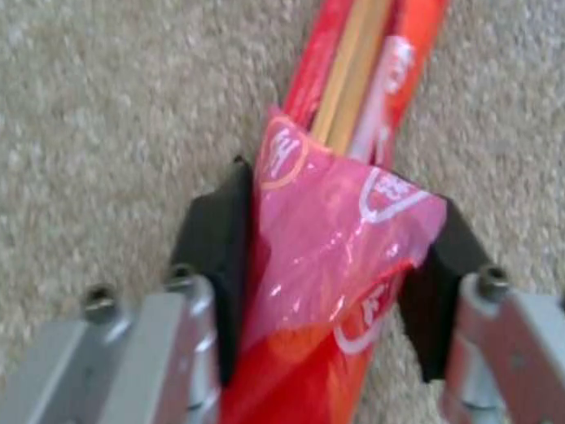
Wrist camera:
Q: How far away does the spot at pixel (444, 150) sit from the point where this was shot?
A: about 0.148 m
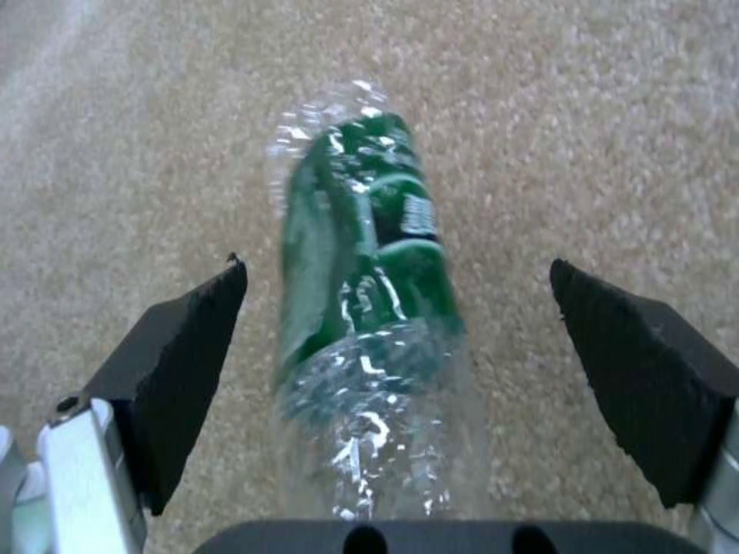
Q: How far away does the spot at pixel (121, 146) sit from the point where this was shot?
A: about 0.287 m
